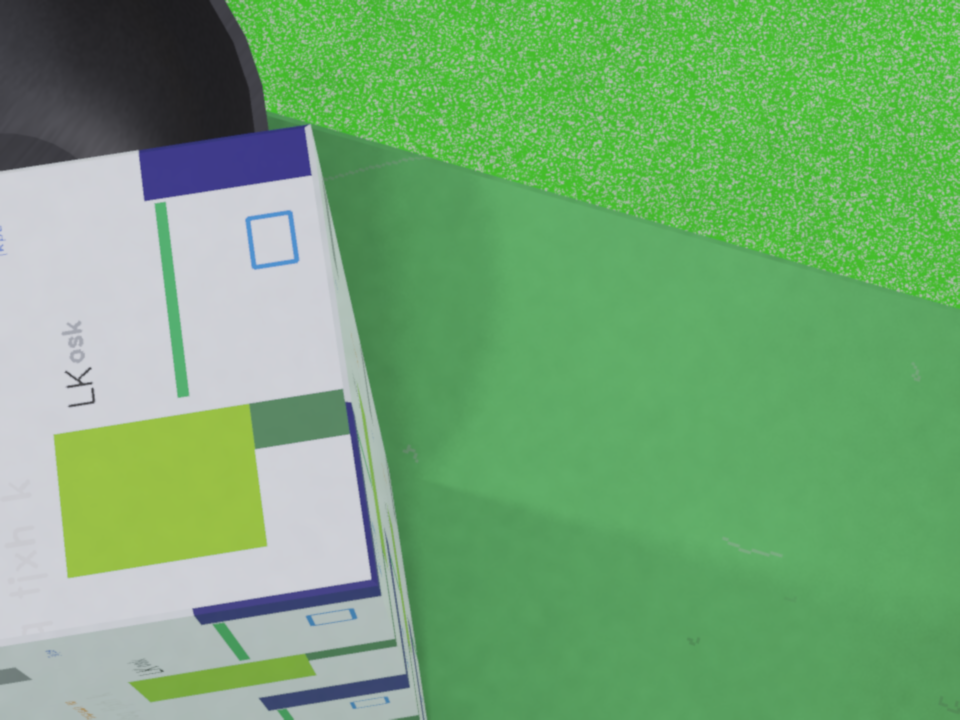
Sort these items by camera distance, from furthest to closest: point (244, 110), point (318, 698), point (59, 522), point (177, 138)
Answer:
point (177, 138)
point (244, 110)
point (318, 698)
point (59, 522)

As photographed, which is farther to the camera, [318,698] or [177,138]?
[177,138]

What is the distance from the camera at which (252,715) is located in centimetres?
34.3

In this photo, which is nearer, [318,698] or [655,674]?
[318,698]

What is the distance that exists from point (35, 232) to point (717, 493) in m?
0.22

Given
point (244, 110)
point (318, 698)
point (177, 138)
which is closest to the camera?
point (318, 698)

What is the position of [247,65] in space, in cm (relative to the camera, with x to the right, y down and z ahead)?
(-5.0, -6.3, 43.5)

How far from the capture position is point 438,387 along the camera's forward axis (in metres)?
0.47

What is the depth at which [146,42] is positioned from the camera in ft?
1.53

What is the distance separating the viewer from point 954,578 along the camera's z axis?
0.45m

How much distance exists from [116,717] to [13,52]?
21.1 centimetres

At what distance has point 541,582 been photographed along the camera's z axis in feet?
1.48

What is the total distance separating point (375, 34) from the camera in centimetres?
138.8

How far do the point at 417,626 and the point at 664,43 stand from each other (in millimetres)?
983

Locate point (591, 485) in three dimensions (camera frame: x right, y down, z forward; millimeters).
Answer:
(25, 28, 458)

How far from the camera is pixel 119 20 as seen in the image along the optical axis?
469 mm

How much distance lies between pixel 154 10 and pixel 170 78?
1.6 centimetres

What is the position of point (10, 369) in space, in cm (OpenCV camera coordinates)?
(-6.3, 0.1, 27.2)

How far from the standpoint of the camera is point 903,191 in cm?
134.5

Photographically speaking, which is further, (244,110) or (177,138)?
(177,138)

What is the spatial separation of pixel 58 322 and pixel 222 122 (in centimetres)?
18.7

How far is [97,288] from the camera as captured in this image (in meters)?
0.28

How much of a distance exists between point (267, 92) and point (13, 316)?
1118mm
